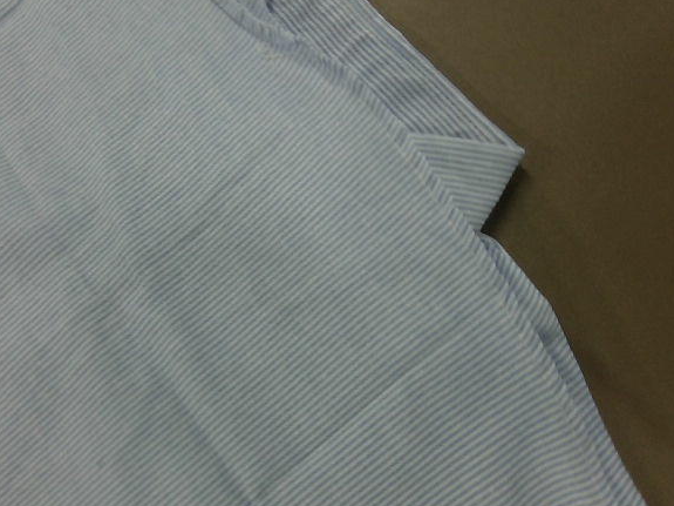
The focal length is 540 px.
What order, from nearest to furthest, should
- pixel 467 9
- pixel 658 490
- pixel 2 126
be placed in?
pixel 658 490, pixel 467 9, pixel 2 126

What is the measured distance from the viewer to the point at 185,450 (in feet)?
0.745

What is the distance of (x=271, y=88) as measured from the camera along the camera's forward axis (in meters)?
0.236

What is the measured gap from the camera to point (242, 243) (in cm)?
23.3

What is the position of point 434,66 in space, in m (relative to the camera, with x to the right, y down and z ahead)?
(0.041, -0.079, 0.228)

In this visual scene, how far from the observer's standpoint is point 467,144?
214 mm

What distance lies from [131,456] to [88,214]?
108 millimetres

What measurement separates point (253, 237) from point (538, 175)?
0.120 meters

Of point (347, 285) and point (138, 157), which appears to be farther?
point (138, 157)

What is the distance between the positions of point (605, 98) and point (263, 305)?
16.2cm

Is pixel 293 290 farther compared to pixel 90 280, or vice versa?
pixel 90 280

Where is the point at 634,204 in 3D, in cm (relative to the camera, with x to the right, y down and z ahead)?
(11.5, -1.9, 20.7)

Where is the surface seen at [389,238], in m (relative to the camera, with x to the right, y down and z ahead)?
(0.021, -0.006, 0.220)

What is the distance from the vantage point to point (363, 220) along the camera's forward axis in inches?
8.77

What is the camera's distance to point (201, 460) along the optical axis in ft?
0.740

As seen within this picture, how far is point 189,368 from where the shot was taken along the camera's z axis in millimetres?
230

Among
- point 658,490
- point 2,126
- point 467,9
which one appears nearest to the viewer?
point 658,490

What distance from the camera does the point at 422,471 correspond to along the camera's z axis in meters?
0.203

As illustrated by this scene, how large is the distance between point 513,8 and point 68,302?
0.231 meters

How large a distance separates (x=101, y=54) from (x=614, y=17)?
0.735 ft

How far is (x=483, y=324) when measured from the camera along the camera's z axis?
206 millimetres

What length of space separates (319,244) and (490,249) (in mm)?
69
